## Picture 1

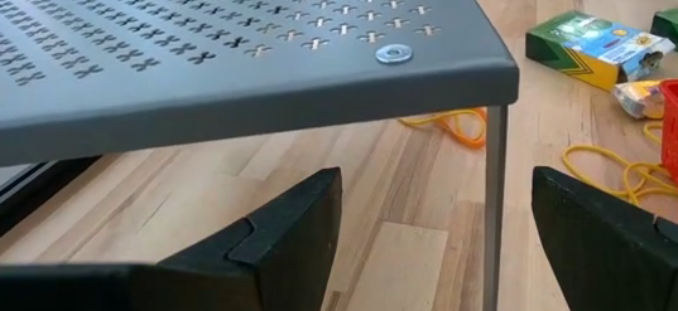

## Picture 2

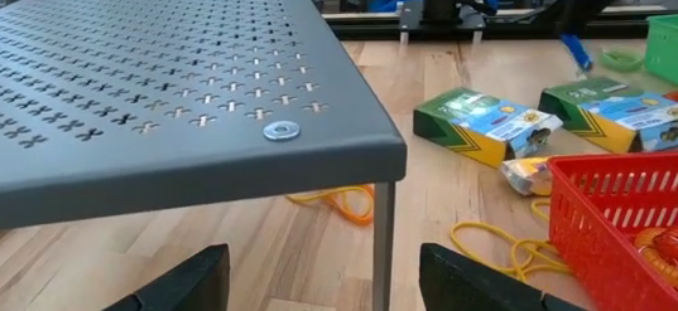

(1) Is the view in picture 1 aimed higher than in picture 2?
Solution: no
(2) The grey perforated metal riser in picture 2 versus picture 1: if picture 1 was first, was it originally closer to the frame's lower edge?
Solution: no
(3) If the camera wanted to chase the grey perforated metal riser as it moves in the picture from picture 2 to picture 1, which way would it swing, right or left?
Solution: right
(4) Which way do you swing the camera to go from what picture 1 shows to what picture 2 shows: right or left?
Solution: right
